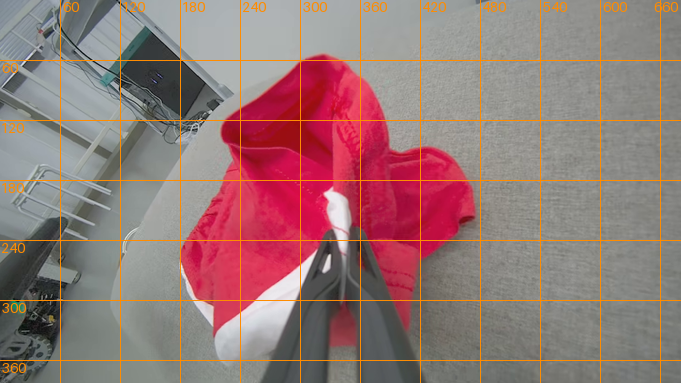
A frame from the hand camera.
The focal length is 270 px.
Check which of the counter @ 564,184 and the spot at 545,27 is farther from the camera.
The spot at 545,27.

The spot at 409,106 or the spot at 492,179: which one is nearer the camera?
The spot at 492,179.

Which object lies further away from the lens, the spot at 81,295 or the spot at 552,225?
The spot at 81,295.

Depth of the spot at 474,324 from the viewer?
138 mm.

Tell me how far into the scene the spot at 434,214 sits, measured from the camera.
166 mm.

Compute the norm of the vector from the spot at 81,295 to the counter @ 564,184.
2063 mm.

